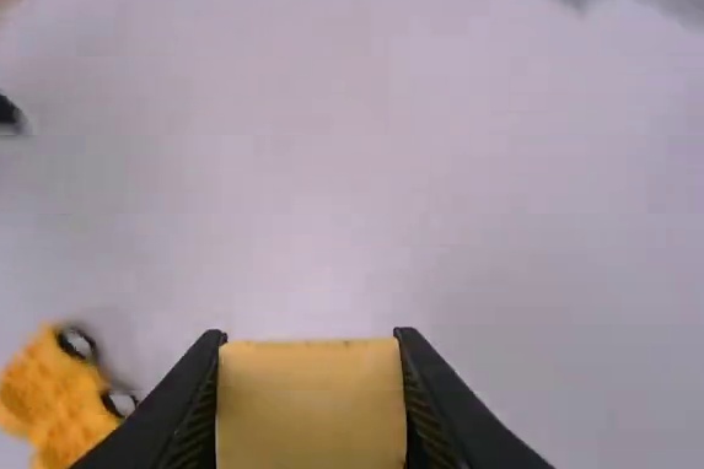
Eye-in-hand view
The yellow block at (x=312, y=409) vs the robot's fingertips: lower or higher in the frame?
Lower.
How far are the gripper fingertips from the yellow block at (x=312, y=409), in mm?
15 millimetres.
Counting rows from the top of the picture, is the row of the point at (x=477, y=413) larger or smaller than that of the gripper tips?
Larger.
